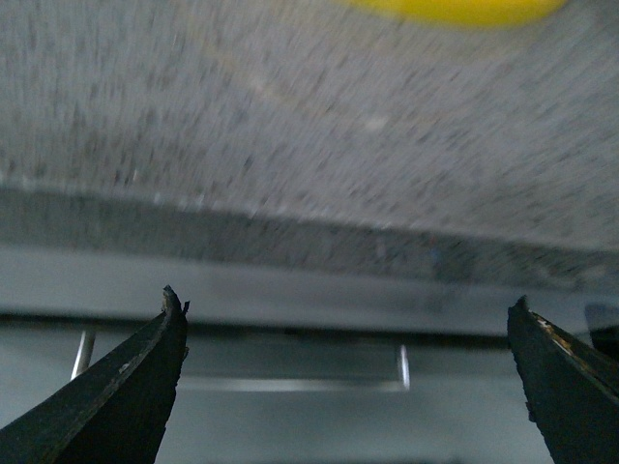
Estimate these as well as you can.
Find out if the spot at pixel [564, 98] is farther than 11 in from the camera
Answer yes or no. no
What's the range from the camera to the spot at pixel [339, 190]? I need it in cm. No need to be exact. It's about 12 cm away.
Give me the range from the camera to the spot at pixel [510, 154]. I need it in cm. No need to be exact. Roughly 14 cm.
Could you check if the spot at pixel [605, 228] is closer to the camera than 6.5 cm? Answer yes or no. no
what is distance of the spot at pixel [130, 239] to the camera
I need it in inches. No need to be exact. Roughly 5 in.
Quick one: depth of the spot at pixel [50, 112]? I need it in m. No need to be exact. The camera is 0.11 m from the spot at pixel [50, 112].
